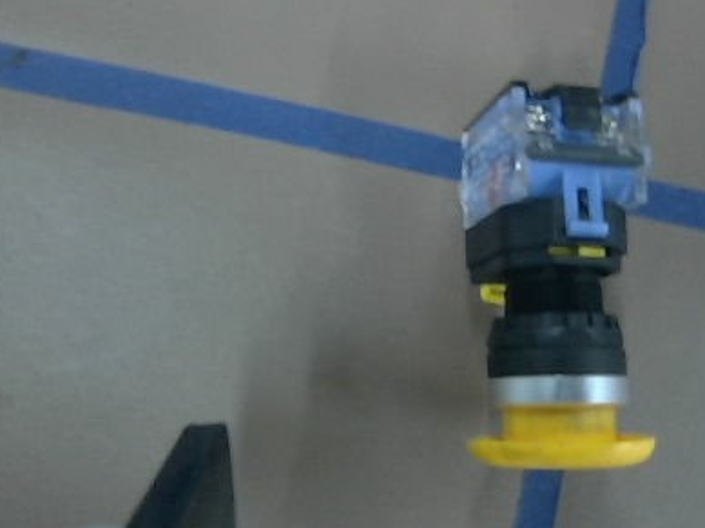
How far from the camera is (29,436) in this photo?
197 millimetres

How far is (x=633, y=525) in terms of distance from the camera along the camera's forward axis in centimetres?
20.6

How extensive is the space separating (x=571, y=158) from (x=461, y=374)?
6.3 centimetres

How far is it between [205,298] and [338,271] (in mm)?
31

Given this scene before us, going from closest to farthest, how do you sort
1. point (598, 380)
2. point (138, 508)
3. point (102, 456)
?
point (138, 508), point (598, 380), point (102, 456)

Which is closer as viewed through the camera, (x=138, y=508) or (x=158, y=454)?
(x=138, y=508)

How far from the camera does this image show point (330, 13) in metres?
0.201

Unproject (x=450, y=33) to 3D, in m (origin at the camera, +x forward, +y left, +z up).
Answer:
(0.203, -0.024, 0.056)

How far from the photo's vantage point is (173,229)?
199 millimetres

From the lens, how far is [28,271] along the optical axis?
0.197 m

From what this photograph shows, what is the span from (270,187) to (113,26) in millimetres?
51

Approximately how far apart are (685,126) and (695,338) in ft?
0.176

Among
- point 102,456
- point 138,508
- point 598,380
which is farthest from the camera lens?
point 102,456

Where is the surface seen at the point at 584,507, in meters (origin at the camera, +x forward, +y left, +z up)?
(0.205, -0.057, -0.060)

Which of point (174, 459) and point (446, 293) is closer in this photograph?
point (174, 459)

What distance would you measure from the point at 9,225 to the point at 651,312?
0.501 feet

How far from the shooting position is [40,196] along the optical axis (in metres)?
0.197

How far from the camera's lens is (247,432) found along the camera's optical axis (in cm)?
20.0

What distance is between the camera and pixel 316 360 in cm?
20.1

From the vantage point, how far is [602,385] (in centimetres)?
16.6

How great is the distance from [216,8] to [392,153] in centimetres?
5.3

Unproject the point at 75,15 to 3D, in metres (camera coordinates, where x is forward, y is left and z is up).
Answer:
(0.198, 0.063, 0.057)

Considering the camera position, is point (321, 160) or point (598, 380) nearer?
point (598, 380)
